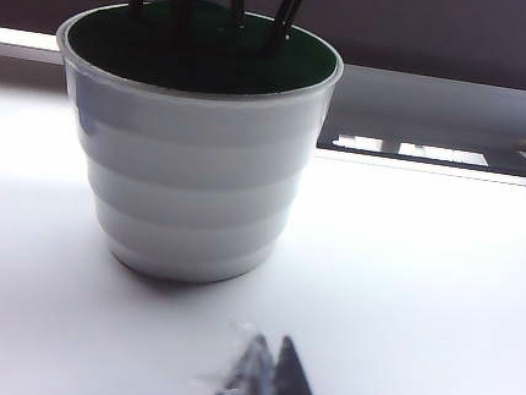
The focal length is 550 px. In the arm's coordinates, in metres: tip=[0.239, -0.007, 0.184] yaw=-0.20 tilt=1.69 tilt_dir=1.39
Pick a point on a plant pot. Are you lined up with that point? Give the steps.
Plant pot: at (198, 165)
Spot straight below the gripper: below the picture
Gap right in the picture ~ -0.051 m
Gap up in the picture ~ 0.185 m
Picture right, in the arm's axes = (cos(yaw), sin(yaw)) = (cos(-0.20), sin(-0.20)) = (0.980, -0.199)
Picture up, in the arm's axes = (-sin(yaw), cos(yaw)) = (0.199, 0.980)
Move = gap right * picture right + gap up * picture up = -0.051 * (0.980, -0.199) + 0.185 * (0.199, 0.980) = (-0.013, 0.191) m
New position = tip + move = (0.239, -0.007) + (-0.013, 0.191) = (0.226, 0.184) m
Distance to move = sqrt((-0.013)**2 + 0.191**2) = 0.191 m
Lined up (within 0.02 m)? 0.191 >= 0.02, so no
